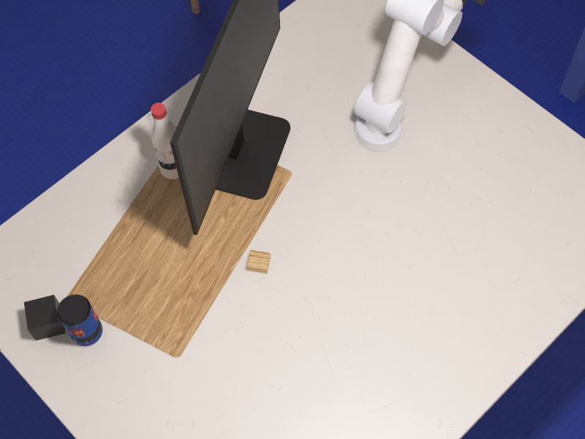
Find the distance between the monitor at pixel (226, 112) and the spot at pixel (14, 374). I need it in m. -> 1.32 m
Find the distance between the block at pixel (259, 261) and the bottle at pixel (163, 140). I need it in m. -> 0.32 m
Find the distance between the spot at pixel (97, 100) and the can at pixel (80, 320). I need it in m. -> 1.57 m
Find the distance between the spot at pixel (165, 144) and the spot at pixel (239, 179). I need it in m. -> 0.20 m
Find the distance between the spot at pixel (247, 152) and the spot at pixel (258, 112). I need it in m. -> 0.11 m
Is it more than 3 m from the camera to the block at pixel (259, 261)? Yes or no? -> No
